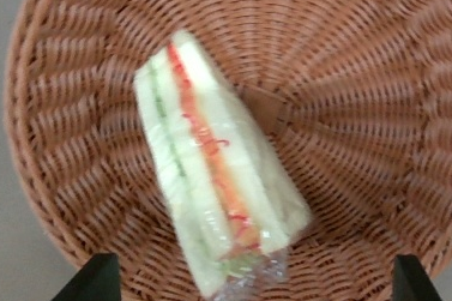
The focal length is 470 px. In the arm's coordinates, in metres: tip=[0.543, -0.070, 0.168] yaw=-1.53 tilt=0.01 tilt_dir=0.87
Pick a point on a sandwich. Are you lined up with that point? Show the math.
Sandwich: at (217, 176)
Spot straight below the gripper: (268, 209)
Gap right in the image ≈ -0.026 m
Gap up in the image ≈ 0.011 m
Image right, in the arm's axes = (cos(yaw), sin(yaw)) = (cos(-1.53), sin(-1.53)) = (0.041, -0.999)
Image up, in the arm's axes = (-sin(yaw), cos(yaw)) = (0.999, 0.041)
Move = gap right · image right + gap up · image up = -0.026 · (0.041, -0.999) + 0.011 · (0.999, 0.041) = (0.010, 0.026) m
New position = tip + move = (0.543, -0.070) + (0.010, 0.026) = (0.553, -0.044) m
Length of the move = √(0.010² + 0.026²) = 0.028 m
Lined up (within 0.02 m)? 0.028 ≥ 0.02, so no
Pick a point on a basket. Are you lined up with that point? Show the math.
Basket: at (387, 35)
Spot straight below the gripper: (268, 209)
Gap right in the image ≈ 0.073 m
Gap up in the image ≈ 0.079 m
Image right, in the arm's axes = (cos(yaw), sin(yaw)) = (cos(-1.53), sin(-1.53)) = (0.041, -0.999)
Image up, in the arm's axes = (-sin(yaw), cos(yaw)) = (0.999, 0.041)
Move = gap right · image right + gap up · image up = 0.073 · (0.041, -0.999) + 0.079 · (0.999, 0.041) = (0.082, -0.070) m
New position = tip + move = (0.543, -0.070) + (0.082, -0.070) = (0.625, -0.140) m
Length of the move = √(0.082² + (-0.070)²) = 0.108 m
Lined up (within 0.02 m)? 0.108 ≥ 0.02, so no
